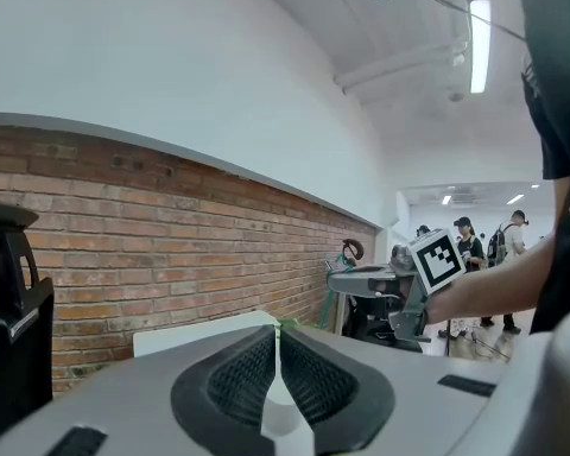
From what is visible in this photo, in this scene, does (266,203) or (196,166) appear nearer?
(196,166)

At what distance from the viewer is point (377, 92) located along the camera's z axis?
1950 mm

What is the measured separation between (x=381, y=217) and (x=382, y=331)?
6.108 ft

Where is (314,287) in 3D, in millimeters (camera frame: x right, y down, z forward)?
(238, 484, 1398)

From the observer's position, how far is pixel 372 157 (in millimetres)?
2333

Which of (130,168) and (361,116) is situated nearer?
(130,168)

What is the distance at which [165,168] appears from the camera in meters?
0.618

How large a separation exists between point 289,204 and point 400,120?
8.999 ft

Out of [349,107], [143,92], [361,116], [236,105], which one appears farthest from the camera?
[361,116]

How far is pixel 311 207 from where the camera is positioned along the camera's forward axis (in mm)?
1382

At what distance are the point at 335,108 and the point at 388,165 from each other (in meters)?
1.845

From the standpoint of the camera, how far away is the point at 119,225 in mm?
490

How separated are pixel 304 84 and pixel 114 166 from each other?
131.4 centimetres

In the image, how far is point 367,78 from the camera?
1.540 meters

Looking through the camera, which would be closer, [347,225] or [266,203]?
[266,203]

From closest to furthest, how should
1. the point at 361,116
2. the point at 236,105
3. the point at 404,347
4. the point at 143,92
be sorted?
the point at 143,92 → the point at 236,105 → the point at 404,347 → the point at 361,116

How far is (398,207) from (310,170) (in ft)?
7.535

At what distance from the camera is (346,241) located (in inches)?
53.27

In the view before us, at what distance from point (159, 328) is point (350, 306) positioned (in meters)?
1.260

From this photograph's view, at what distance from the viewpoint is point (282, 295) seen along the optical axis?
1108mm

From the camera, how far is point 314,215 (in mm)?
1405

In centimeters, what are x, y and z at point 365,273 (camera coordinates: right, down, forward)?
(12.1, 6.8, 25.4)

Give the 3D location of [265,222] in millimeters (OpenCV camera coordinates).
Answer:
(-112, -31, 1019)
